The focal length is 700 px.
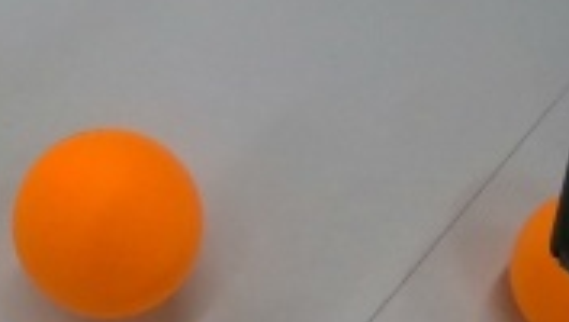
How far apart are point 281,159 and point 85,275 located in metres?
0.073

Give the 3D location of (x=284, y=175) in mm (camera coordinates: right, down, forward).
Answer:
(0, 4, 186)

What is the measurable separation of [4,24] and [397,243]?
0.407ft

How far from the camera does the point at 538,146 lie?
210 mm

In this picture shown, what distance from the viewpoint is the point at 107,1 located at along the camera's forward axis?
0.206m

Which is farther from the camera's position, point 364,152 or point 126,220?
point 364,152

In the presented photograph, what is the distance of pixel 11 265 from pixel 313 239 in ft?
0.242

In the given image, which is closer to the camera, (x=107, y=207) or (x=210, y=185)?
(x=107, y=207)

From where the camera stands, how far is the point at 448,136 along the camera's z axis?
20.5cm

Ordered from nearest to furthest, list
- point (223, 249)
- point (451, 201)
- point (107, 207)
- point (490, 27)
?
point (107, 207) → point (223, 249) → point (451, 201) → point (490, 27)

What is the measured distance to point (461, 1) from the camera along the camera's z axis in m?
0.239

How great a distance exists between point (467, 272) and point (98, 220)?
0.099 m

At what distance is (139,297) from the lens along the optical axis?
0.447 feet

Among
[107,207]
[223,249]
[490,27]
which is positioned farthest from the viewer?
[490,27]

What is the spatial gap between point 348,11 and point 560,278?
11.0cm

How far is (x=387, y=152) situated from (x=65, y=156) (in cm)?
9.5

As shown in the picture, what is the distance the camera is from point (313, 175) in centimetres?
18.8

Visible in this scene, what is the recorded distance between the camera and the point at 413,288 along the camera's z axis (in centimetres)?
17.6

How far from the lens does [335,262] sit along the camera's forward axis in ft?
0.574

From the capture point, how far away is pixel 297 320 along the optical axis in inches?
6.46

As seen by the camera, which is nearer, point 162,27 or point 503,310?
point 503,310

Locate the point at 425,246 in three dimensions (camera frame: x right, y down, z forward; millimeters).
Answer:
(36, 22, 183)

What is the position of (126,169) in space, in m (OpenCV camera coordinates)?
(-0.031, 0.002, 0.134)
